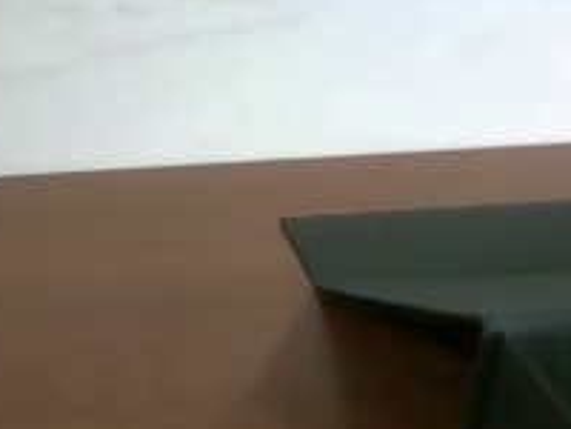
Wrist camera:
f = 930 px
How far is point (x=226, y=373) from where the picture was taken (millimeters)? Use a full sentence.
Point (x=226, y=373) lies at roughly 423 millimeters from the camera.

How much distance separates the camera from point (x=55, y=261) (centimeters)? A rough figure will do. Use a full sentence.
Relative to the camera, point (x=55, y=261) sits at a depth of 50 centimeters.

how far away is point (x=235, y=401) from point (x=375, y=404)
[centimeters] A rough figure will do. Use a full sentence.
The straight-line distance between point (x=375, y=404) and point (x=235, y=401) is 6 centimeters.

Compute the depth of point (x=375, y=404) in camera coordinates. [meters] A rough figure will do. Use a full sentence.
Point (x=375, y=404) sits 0.41 meters from the camera.

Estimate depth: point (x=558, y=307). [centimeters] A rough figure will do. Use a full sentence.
Looking through the camera, point (x=558, y=307) is about 33 centimeters away.

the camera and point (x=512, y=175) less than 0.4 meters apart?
No

